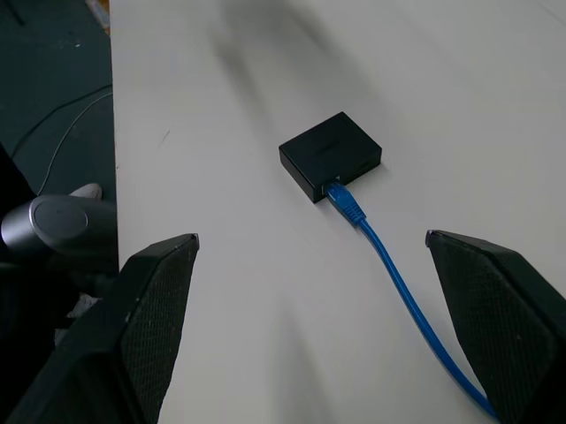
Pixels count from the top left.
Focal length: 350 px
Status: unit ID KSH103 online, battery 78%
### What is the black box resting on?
The black box is on the white table.

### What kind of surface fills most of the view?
A plain white tabletop

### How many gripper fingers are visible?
Two

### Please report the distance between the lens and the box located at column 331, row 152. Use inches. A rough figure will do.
9 inches

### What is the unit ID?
KSH103

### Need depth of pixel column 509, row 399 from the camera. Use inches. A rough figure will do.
3 inches

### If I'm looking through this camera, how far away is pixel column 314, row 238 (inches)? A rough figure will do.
9 inches

